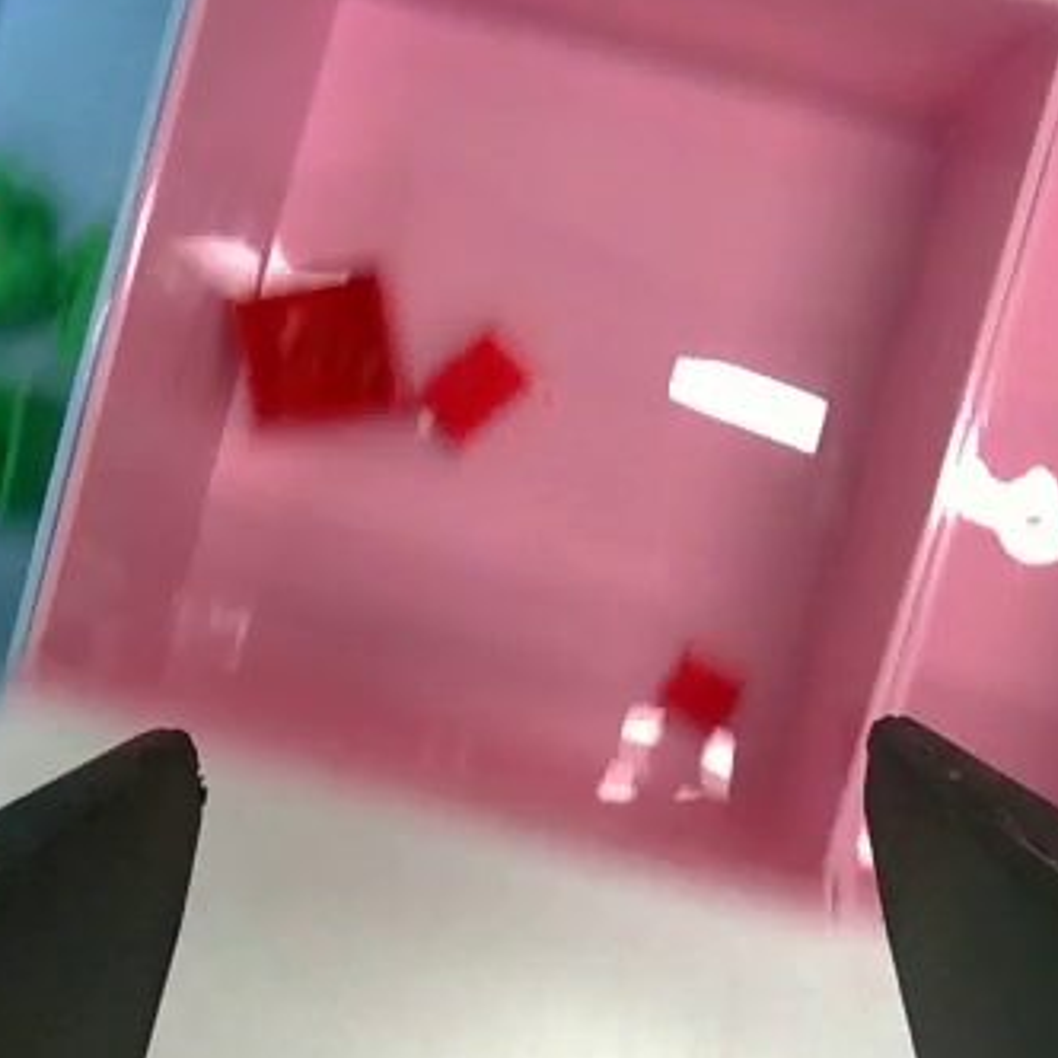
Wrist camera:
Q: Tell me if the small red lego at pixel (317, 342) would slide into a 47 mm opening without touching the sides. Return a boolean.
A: True
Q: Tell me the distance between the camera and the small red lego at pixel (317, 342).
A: 263 mm from the camera.
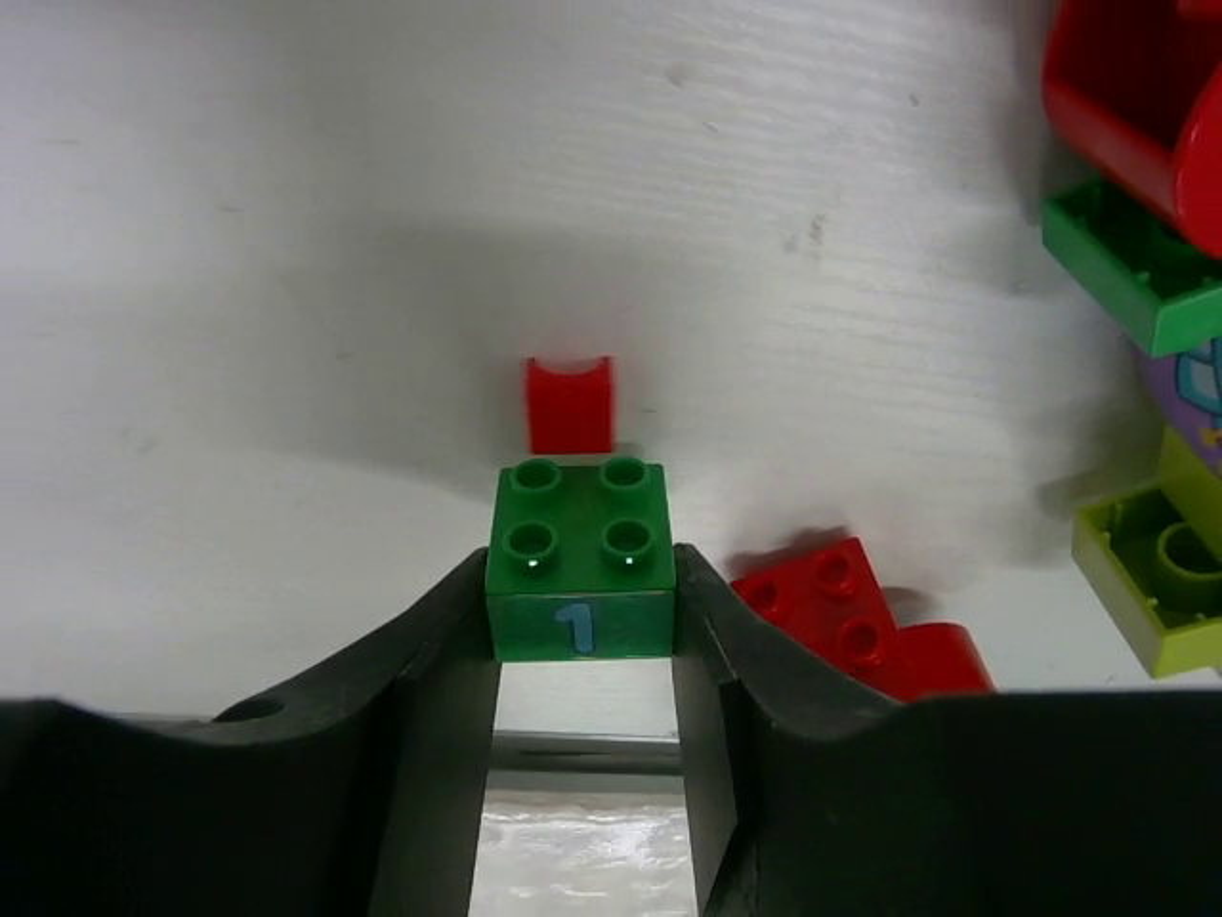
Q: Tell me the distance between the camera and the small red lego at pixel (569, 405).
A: 142 mm from the camera.
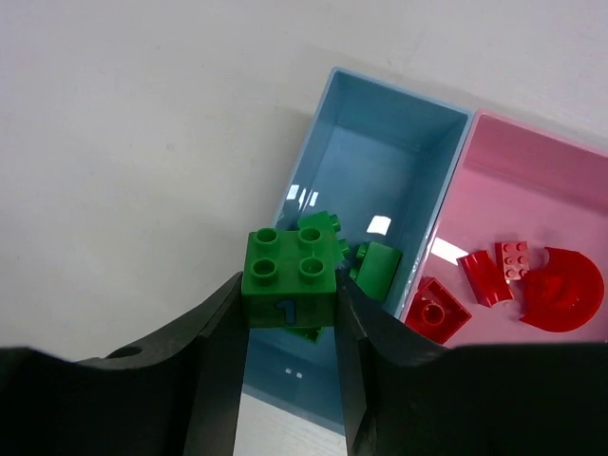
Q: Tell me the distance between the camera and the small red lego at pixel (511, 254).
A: 230 mm from the camera.
